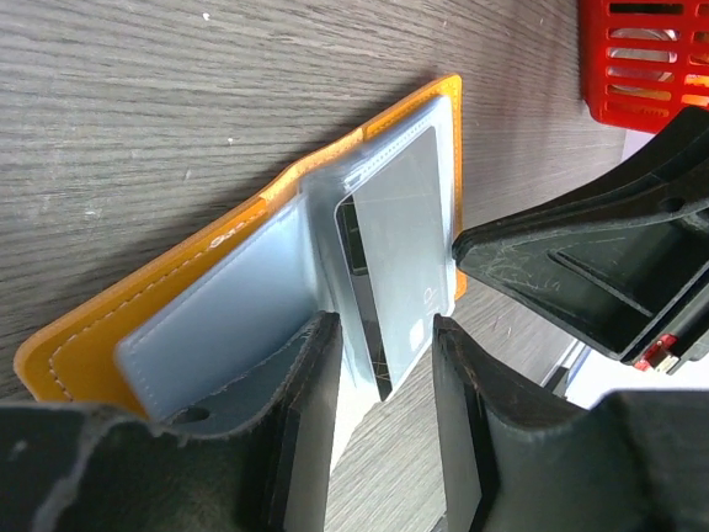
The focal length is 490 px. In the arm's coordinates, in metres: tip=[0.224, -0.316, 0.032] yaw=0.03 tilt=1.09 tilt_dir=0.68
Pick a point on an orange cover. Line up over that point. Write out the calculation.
Orange cover: pixel (64, 362)
Spot straight below the gripper: (361, 320)
Gap right in the image ≈ -0.079 m
Gap up in the image ≈ 0.019 m, ignoring height (the point only appears below the landing spot because of the viewpoint)
Image right, in the arm's axes = (cos(yaw), sin(yaw)) = (cos(0.03), sin(0.03)) = (1.000, 0.030)
Image up, in the arm's axes = (-sin(yaw), cos(yaw)) = (-0.030, 1.000)
Move = gap right × image right + gap up × image up = -0.079 × (1.000, 0.030) + 0.019 × (-0.030, 1.000) = (-0.080, 0.017) m
New position = tip + move = (0.224, -0.316) + (-0.080, 0.017) = (0.144, -0.299) m
Length of the move = √((-0.080)² + 0.017²) = 0.082 m
Lined up before the move (within 0.02 m)? 0.082 ≥ 0.02, so no
